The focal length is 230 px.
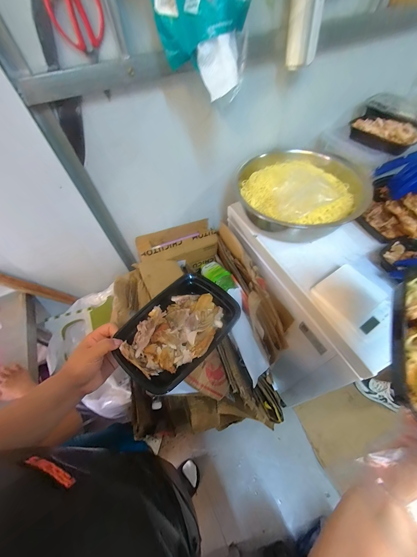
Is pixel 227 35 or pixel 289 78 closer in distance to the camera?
pixel 227 35

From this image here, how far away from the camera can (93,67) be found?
439 mm

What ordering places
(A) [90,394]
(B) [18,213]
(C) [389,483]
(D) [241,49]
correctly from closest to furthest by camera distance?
(C) [389,483]
(D) [241,49]
(B) [18,213]
(A) [90,394]

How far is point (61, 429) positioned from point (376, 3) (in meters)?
1.232

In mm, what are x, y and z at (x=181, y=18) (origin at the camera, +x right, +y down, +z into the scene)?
(-41, -402, 351)

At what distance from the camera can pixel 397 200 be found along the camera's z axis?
25.16 inches

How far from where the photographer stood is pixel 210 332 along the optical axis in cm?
39.1

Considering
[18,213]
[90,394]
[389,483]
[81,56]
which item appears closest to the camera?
[389,483]

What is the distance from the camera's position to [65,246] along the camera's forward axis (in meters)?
0.726

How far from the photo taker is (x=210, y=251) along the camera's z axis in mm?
893

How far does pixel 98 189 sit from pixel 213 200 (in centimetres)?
38.7

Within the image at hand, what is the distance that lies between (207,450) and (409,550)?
1.032m

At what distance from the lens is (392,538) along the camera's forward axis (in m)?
0.207

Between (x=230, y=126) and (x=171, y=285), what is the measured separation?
0.523 metres

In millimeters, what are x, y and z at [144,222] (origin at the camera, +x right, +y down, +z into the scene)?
(-227, -196, 804)

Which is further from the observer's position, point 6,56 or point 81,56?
point 81,56

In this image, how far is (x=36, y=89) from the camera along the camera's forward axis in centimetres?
41.4

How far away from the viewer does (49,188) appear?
1.787 feet

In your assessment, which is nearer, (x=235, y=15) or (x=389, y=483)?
(x=389, y=483)

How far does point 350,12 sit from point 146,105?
56.8 cm

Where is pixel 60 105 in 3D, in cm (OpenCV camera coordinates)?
(-29.6, -34.6, 45.4)

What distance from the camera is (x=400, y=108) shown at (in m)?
0.722

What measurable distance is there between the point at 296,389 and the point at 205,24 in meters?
1.141
